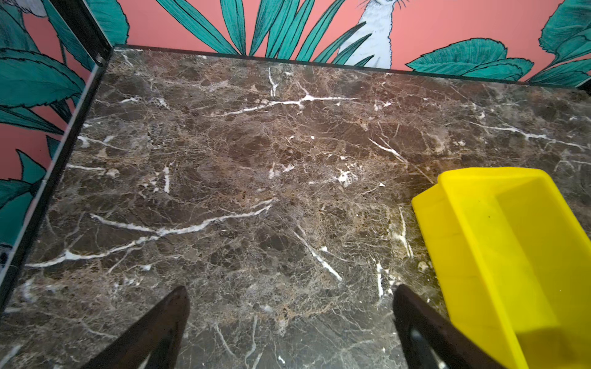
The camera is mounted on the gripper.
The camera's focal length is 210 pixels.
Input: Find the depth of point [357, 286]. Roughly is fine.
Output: 27 centimetres.
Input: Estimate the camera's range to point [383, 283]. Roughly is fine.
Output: 28 centimetres.
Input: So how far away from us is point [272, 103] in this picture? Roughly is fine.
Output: 37 centimetres.
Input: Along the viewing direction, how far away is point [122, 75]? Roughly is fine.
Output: 35 centimetres.
